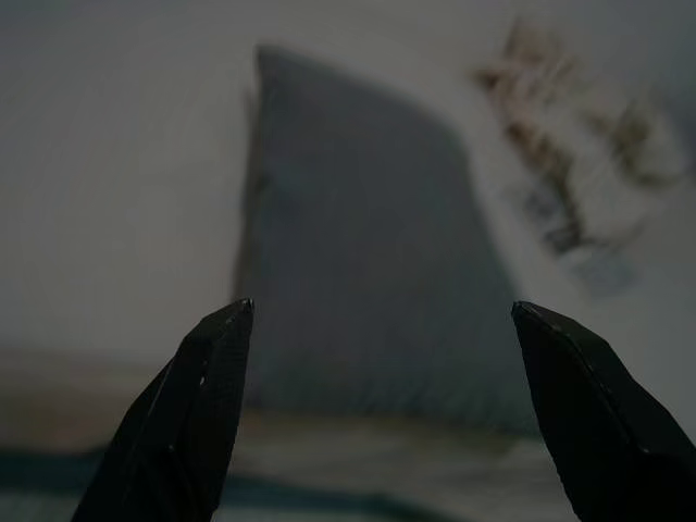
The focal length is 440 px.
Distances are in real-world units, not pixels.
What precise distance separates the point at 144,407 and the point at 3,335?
34.0 cm

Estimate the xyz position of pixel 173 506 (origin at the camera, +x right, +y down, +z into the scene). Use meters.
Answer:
(-0.027, 0.039, 0.069)

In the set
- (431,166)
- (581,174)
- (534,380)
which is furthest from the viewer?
(581,174)

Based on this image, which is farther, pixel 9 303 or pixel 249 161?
pixel 249 161

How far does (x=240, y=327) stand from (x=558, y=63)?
1.00 m

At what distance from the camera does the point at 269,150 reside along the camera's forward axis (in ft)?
1.21

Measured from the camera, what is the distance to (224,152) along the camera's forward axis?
47.7cm

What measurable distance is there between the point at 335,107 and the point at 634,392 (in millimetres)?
377

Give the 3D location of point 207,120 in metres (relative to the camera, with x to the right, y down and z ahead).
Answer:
(-0.162, -0.158, 0.505)

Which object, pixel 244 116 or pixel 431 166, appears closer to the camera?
pixel 431 166

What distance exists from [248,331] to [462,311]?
0.23 meters

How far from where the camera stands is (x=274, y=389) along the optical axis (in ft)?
0.86

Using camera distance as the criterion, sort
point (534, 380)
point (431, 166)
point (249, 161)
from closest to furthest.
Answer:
1. point (534, 380)
2. point (431, 166)
3. point (249, 161)

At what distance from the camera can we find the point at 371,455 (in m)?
0.41

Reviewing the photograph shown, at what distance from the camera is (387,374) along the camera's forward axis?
27.6cm

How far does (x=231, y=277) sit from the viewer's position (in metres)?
0.38

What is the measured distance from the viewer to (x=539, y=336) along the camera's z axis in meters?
0.10

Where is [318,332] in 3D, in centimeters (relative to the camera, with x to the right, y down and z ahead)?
(-1.8, 4.6, 26.9)

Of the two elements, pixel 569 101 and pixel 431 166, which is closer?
pixel 431 166

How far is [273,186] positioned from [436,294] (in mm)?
148

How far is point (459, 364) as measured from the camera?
11.68 inches

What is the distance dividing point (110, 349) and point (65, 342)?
3.3 cm

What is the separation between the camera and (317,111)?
0.40 m
